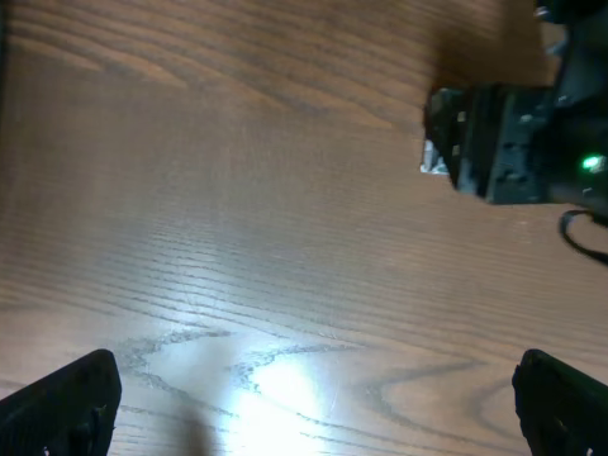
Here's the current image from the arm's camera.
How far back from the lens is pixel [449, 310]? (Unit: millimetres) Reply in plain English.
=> It's about 352 mm away.
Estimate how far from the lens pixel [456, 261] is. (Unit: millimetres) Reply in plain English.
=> About 347 mm.
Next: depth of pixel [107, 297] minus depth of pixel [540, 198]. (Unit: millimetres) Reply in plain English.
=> 90 mm farther.
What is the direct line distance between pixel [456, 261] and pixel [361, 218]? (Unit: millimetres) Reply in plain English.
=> Estimated: 92 mm.
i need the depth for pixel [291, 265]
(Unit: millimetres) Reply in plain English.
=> About 333 mm from the camera.
